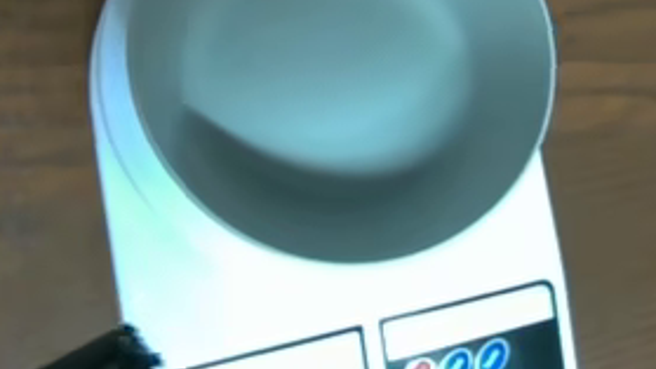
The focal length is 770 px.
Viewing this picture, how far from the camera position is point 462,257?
0.910 feet

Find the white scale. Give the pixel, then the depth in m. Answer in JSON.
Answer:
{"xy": [487, 363], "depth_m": 0.281}

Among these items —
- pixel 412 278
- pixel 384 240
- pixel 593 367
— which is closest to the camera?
pixel 384 240

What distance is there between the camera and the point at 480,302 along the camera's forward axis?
27.9 centimetres

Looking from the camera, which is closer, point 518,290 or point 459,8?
point 459,8

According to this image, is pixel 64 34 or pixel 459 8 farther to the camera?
pixel 64 34

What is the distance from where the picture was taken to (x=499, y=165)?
0.742ft

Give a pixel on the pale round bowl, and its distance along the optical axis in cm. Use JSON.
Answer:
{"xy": [332, 45], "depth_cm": 25.7}

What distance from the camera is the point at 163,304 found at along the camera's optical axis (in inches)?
10.28

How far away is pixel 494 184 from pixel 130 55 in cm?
10.5

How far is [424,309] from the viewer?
27.6cm

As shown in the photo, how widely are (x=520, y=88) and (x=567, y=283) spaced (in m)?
0.109

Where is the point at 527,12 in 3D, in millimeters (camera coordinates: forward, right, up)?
(226, 61, 53)

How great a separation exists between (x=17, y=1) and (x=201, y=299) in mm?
120

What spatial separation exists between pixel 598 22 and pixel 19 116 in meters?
0.226

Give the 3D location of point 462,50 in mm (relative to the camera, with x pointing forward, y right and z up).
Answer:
(258, 46, 46)

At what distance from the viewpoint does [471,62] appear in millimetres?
256

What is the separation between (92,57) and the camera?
258 mm

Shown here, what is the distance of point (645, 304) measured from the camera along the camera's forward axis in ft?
1.024
